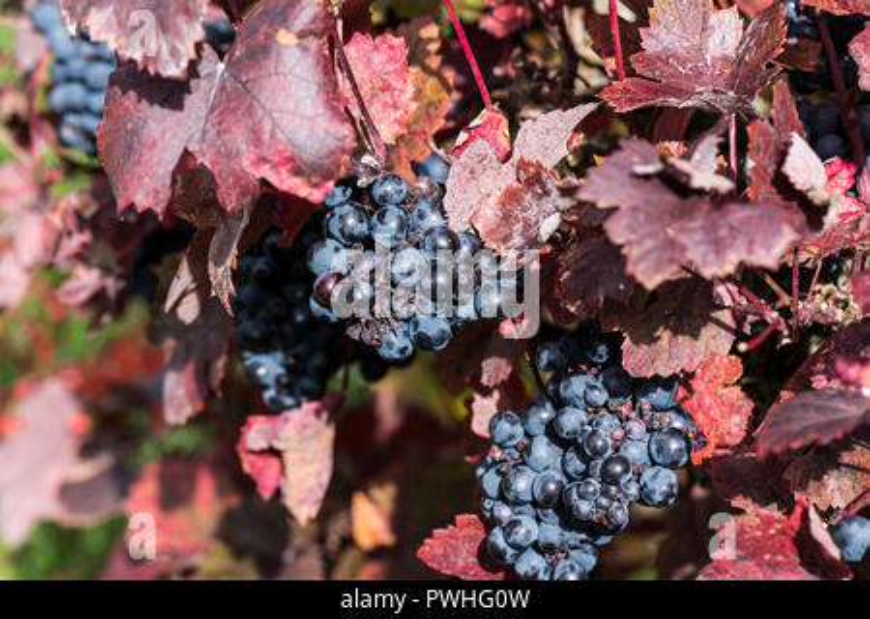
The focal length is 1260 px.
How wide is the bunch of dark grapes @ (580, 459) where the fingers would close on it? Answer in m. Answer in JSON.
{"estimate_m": 0.074}
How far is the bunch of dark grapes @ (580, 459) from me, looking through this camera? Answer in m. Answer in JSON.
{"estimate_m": 0.485}
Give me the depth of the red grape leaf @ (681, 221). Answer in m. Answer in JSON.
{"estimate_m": 0.423}
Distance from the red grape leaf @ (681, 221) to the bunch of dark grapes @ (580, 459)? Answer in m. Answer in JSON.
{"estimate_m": 0.111}
